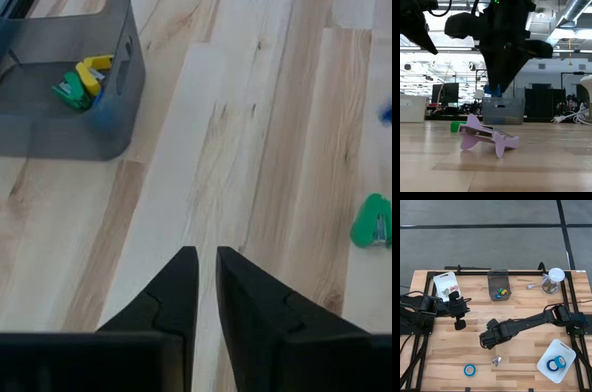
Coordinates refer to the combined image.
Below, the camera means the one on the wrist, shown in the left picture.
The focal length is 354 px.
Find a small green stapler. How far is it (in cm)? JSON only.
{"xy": [374, 221], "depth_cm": 25.4}
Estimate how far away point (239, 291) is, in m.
0.08
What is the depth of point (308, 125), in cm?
31.0
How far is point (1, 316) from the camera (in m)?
0.30
